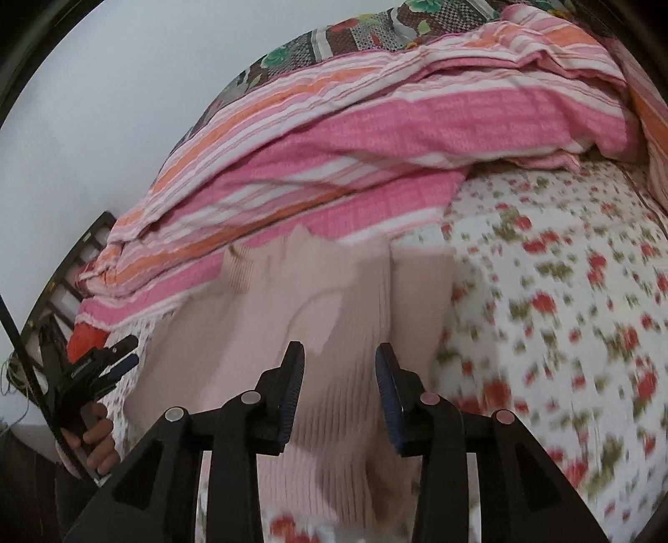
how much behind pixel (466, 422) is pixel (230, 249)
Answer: 10.3 inches
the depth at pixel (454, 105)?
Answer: 7.8 inches
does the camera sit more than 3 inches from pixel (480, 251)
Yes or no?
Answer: yes
